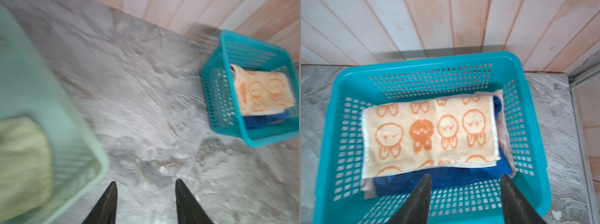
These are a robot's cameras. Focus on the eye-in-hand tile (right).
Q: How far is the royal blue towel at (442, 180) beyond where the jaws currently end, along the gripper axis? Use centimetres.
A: Approx. 10.7 centimetres.
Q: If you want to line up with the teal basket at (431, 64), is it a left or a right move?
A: Left.
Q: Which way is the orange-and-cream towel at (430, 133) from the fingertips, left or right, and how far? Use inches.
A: Left by 2.8 inches.
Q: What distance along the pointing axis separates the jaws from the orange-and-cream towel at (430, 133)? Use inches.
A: Approx. 6.1 inches.
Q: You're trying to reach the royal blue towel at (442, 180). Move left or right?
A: Left.
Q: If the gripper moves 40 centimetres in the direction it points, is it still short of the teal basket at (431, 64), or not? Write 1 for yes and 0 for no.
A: 0
